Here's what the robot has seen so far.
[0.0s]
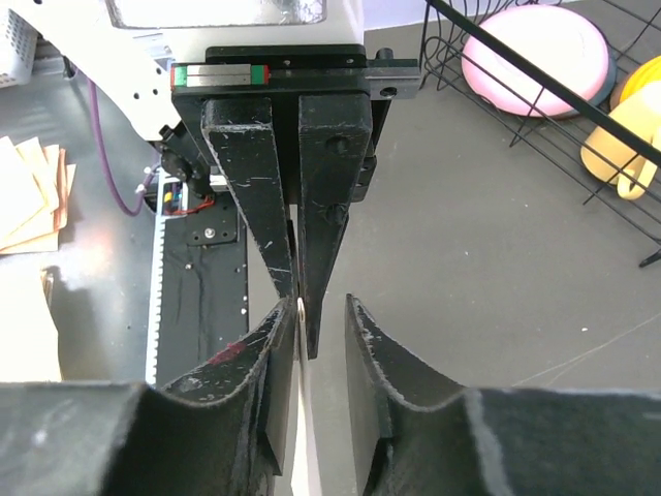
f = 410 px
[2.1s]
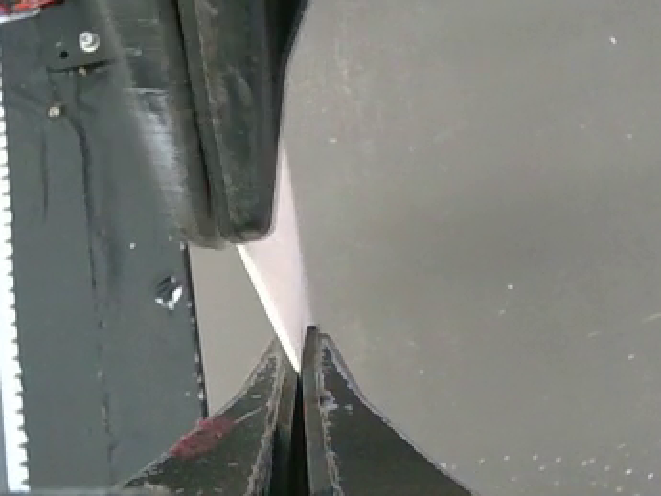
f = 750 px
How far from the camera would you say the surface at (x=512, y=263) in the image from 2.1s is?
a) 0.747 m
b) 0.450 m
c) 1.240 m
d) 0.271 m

b) 0.450 m

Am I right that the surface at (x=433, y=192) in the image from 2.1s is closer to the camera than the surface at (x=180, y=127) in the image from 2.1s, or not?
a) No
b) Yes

a) No

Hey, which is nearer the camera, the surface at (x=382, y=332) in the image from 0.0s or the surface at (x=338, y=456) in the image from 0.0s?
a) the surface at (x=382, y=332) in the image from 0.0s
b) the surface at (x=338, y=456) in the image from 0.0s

a) the surface at (x=382, y=332) in the image from 0.0s

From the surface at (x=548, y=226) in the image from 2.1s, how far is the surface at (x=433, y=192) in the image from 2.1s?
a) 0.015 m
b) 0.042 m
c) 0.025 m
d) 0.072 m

d) 0.072 m

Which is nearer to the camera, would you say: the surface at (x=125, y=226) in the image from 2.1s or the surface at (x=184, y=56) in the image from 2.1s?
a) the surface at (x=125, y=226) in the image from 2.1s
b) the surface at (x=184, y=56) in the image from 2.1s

b) the surface at (x=184, y=56) in the image from 2.1s

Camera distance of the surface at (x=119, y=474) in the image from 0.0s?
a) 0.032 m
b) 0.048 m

a) 0.032 m

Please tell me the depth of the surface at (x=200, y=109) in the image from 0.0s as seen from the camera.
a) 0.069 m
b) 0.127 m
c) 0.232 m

b) 0.127 m

